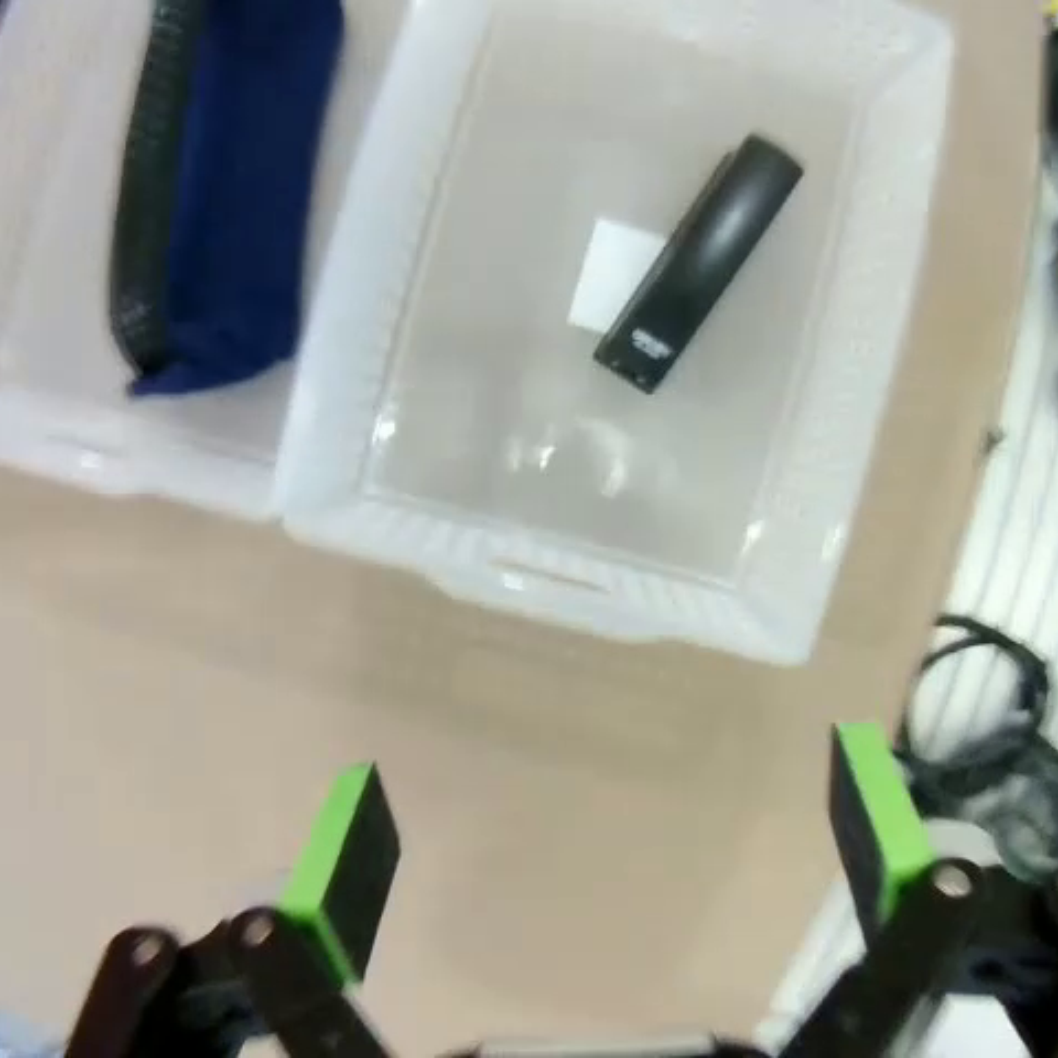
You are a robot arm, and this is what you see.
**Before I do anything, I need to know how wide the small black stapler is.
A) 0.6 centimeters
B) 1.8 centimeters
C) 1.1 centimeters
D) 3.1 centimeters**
D

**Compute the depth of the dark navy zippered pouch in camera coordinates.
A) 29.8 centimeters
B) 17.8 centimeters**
A

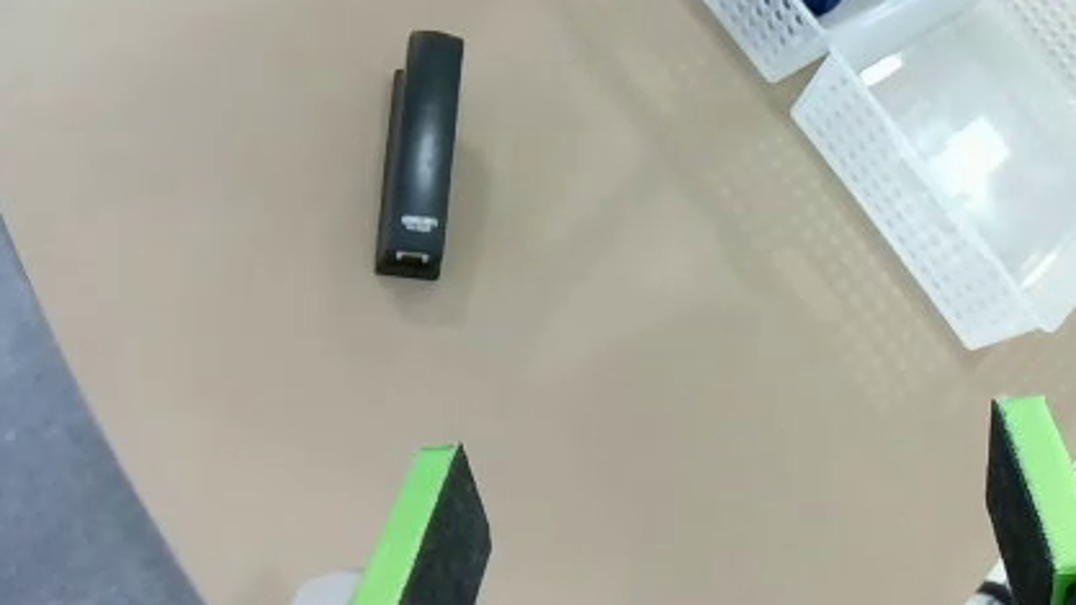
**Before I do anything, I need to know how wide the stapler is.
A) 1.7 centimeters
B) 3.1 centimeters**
B

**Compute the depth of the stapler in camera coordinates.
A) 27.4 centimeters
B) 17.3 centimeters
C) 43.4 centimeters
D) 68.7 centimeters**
C

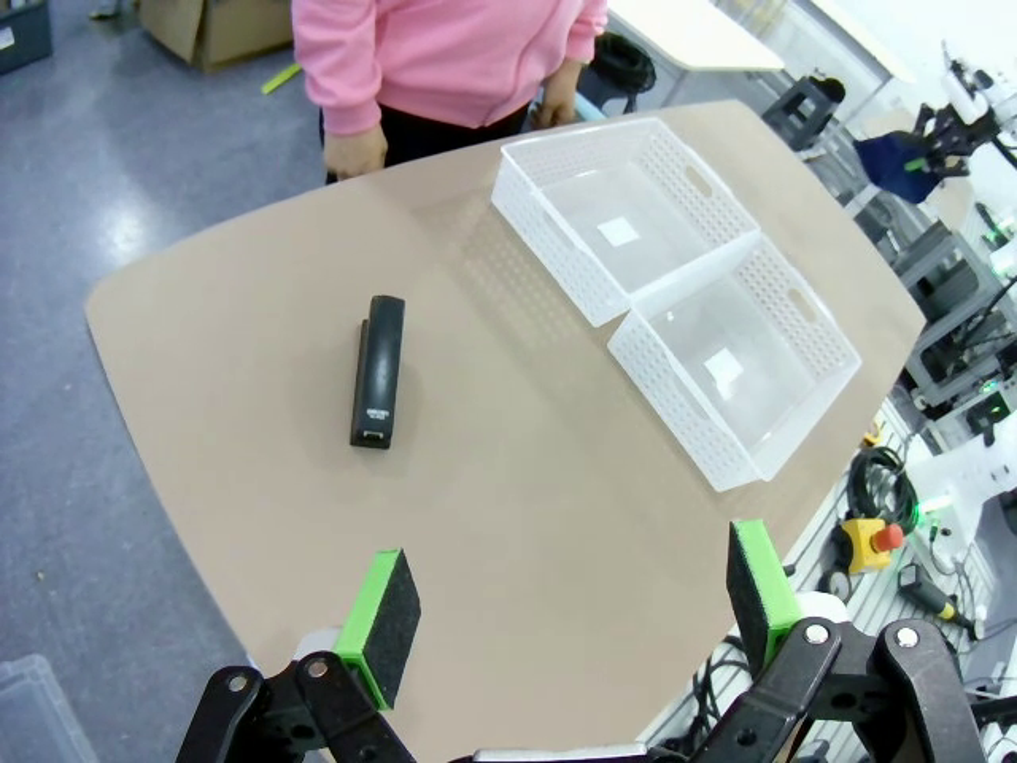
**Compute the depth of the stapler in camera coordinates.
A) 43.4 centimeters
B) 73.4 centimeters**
A

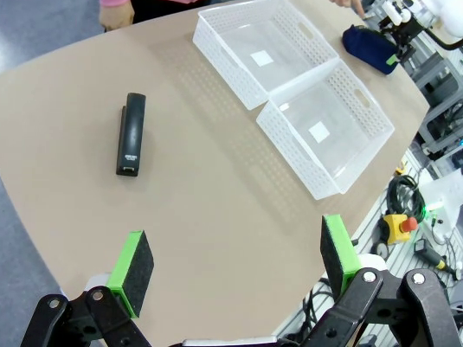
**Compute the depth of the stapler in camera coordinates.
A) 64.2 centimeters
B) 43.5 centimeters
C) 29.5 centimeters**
B

